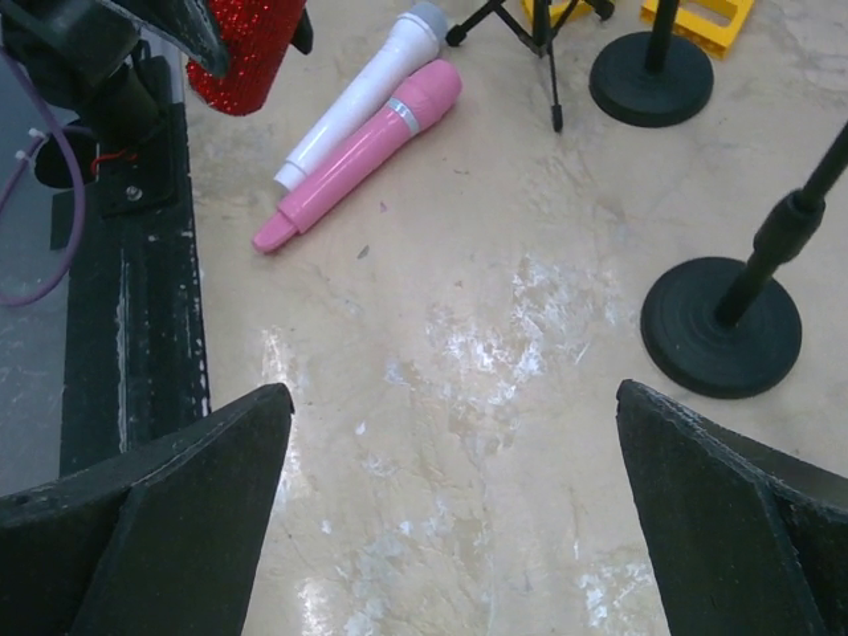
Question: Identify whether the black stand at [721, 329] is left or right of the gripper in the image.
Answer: right

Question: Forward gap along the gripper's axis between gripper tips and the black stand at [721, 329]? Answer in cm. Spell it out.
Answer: nineteen centimetres

